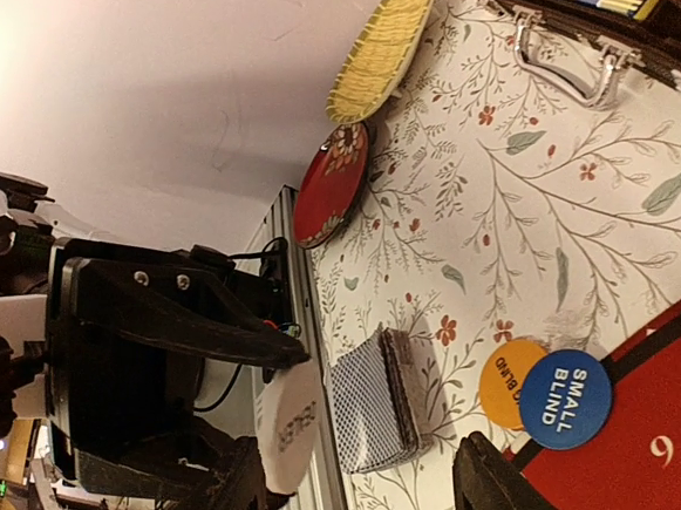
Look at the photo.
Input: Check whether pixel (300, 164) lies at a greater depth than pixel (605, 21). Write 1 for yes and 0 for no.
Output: 1
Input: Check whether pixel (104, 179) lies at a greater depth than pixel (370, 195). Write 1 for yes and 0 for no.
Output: 1
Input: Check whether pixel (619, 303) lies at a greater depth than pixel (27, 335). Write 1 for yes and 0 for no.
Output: 1
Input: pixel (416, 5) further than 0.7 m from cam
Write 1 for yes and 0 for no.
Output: 0
